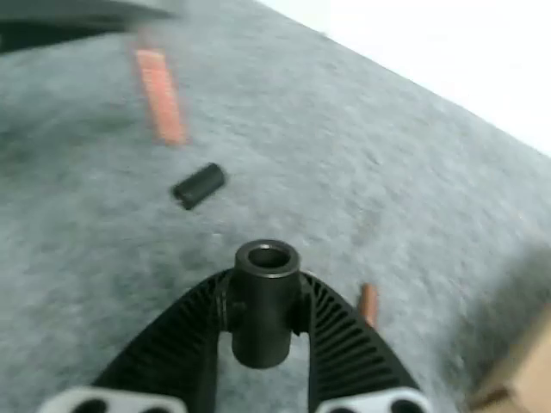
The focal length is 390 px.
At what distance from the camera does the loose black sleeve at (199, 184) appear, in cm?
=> 23.8
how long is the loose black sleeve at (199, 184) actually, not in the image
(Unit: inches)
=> 1.3
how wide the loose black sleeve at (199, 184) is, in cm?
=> 1.7
